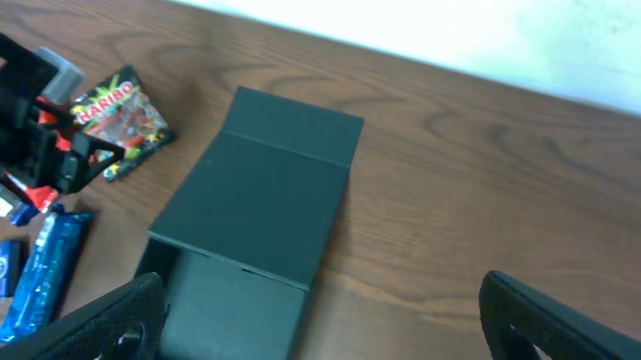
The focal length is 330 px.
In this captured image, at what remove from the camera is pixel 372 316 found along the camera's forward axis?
41.6 centimetres

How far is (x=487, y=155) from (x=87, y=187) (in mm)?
583

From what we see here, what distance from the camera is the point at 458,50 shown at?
0.47 m

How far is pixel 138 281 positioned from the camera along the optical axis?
0.09 m

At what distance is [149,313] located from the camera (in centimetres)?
8.7

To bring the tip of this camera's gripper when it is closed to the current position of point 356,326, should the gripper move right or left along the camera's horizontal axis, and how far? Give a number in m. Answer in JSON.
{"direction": "right", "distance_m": 0.049}

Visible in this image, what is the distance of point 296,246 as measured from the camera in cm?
38.1

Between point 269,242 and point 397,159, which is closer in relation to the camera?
point 269,242

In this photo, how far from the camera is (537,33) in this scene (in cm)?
40.3

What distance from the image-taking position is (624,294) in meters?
0.40

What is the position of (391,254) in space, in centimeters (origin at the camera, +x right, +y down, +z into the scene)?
(9.8, 10.1, 43.2)

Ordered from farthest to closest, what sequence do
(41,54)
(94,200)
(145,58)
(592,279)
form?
(145,58), (94,200), (592,279), (41,54)

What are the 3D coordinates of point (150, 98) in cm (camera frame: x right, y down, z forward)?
(-26.2, -12.6, 50.8)

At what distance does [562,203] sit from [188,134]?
0.54m

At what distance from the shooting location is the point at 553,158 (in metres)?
0.45

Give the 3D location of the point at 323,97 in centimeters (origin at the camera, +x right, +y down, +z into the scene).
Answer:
(0.8, -12.2, 49.0)

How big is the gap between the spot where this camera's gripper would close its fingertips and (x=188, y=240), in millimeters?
319

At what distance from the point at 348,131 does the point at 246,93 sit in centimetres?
16.6

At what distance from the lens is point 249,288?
16.97 inches

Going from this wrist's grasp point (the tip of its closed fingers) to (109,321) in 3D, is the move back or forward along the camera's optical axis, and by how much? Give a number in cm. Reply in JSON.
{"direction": "back", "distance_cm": 2.4}

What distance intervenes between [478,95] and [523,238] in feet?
0.69

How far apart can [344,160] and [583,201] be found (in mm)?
326

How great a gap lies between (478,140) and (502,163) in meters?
0.04

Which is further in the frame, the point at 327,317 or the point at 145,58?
the point at 145,58

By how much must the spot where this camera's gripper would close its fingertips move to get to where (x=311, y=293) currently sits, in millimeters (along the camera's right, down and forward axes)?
(-7, 116, 331)

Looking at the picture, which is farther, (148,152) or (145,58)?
(145,58)

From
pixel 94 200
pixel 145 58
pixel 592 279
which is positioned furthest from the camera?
pixel 145 58
